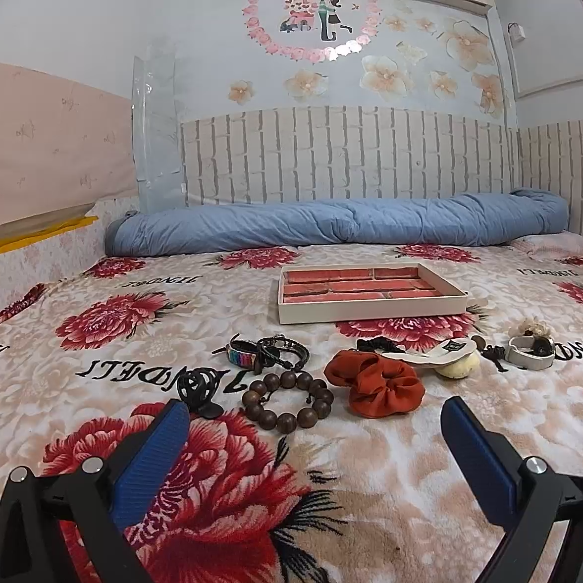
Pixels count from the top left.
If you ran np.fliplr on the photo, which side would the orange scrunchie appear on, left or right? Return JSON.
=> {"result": "left"}
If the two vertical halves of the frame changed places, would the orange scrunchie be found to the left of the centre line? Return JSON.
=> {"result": "yes"}
